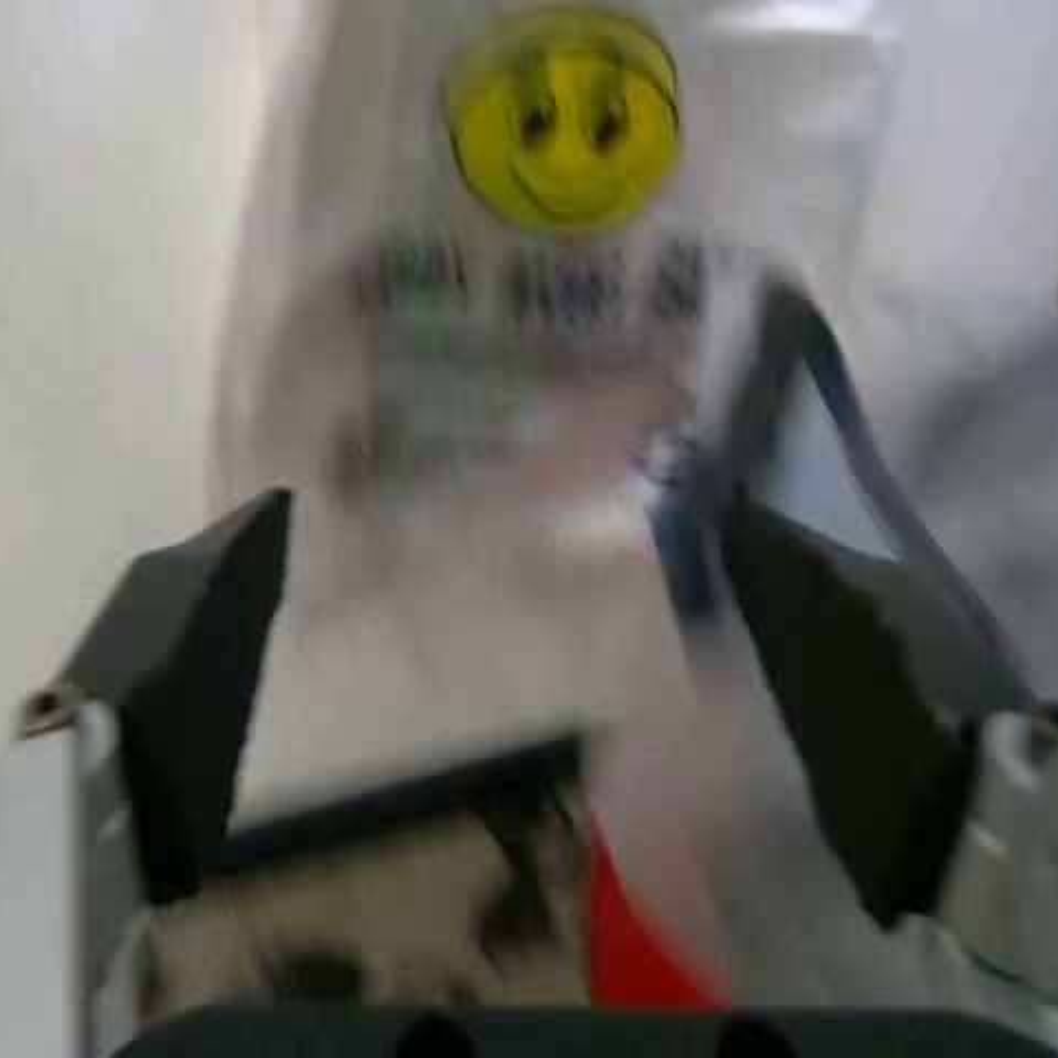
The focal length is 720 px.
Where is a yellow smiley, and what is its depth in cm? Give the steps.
Location: (560, 104)
Opposite edges: (455, 146), (674, 98)
Apparent size = √((674 - 455)² + (146 - 98)²) = 224 px
Physical size ≈ 10.1 cm
Depth = focal length × physical size / apparent size = 720 × 10.1 / 224 = 32.5 cm
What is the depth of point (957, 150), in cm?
46.1
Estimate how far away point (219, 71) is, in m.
0.30
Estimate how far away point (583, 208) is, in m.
0.33
